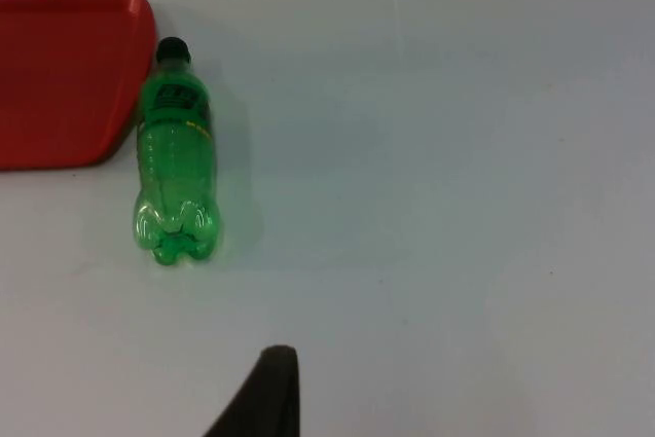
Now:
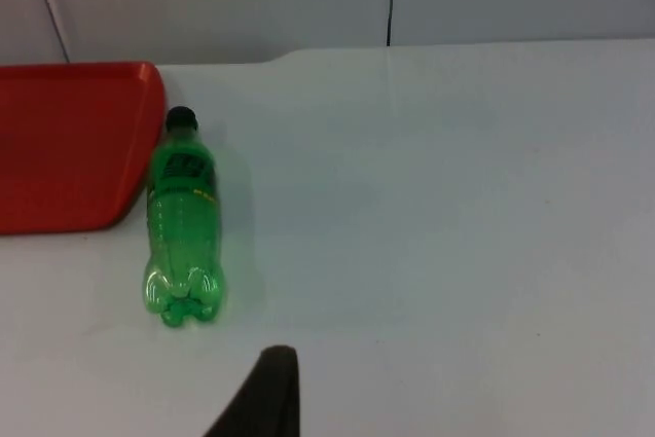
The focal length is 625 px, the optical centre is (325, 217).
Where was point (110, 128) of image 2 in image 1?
[98, 61]
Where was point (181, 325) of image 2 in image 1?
[174, 263]
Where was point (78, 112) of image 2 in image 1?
[65, 45]
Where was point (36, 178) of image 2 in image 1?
[20, 113]
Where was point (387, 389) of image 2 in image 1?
[390, 328]
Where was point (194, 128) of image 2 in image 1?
[187, 60]
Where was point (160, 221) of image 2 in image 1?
[151, 153]
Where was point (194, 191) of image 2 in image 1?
[187, 123]
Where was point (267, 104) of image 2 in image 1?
[265, 38]
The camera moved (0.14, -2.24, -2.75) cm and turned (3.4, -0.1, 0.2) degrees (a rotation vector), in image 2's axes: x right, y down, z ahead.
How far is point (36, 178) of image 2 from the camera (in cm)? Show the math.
Same point in image 1: (20, 113)
Lens distortion: small
With the camera's turn undone = (20, 113) rotated by (-3.4, 0.1, -0.2) degrees = (23, 152)
Disparity in y = 152 − 178 = -26 px
Pixels from centre = 152 − 217 = -65 px
Depth = (focal length × move down − pixels from centre × move ahead) / disparity = (625 × (-2.24) − (-65) × (-2.75)) / (-26) = (-1400 − 178.75) / (-26) = -1578.75 / (-26) = 60.7 cm
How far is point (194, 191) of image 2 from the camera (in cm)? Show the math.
Same point in image 1: (187, 123)
Lens distortion: small
With the camera's turn undone = (187, 123) rotated by (-3.4, 0.1, -0.2) degrees = (189, 161)
Disparity in y = 161 − 191 = -30 px
Pixels from centre = 161 − 217 = -56 px
Depth = (focal length × move down − pixels from centre × move ahead) / disparity = (625 × (-2.24) − (-56) × (-2.75)) / (-30) = (-1400 − 154) / (-30) = -1554 / (-30) = 51.8 cm
